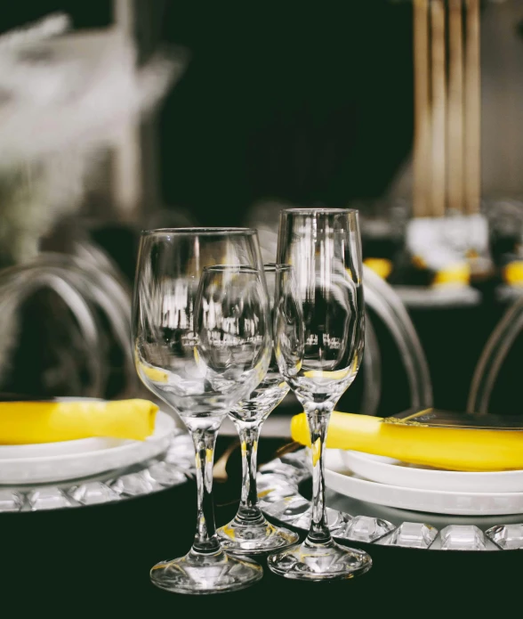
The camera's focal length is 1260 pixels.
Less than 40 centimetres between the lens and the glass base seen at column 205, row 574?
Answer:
no
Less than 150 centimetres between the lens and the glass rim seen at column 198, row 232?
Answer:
yes
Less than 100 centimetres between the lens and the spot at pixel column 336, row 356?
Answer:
yes
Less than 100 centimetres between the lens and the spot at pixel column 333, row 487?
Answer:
yes
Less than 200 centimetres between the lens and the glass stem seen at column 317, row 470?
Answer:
yes
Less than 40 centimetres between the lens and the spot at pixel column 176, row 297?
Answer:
no
